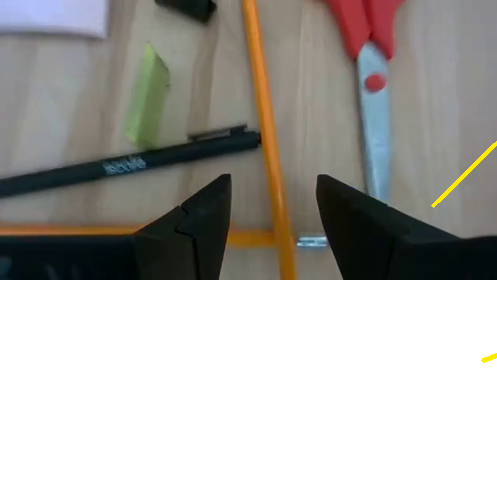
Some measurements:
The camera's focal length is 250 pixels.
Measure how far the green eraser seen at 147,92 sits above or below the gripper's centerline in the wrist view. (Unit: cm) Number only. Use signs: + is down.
-3.6

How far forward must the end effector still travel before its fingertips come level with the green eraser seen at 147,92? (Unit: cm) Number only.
2.0

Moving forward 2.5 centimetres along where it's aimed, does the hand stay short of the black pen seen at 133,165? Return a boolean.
false

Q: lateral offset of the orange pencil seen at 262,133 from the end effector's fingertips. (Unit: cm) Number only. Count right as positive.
-0.4

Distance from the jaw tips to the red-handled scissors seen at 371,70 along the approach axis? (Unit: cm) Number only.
4.5

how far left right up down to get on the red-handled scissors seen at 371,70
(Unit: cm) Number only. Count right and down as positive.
5.5, -4.4

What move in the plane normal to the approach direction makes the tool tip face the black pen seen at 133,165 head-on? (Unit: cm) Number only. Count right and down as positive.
-6.6, -0.3

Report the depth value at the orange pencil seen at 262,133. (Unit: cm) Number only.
12.8

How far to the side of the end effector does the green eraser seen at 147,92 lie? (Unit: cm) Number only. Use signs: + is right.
-5.7

